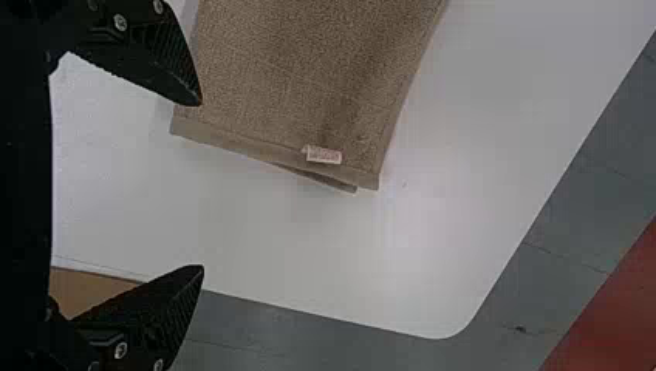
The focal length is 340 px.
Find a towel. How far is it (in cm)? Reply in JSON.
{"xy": [308, 62], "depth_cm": 25.3}
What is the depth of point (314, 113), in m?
0.268
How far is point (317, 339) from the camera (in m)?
1.416
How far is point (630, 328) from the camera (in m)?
1.814
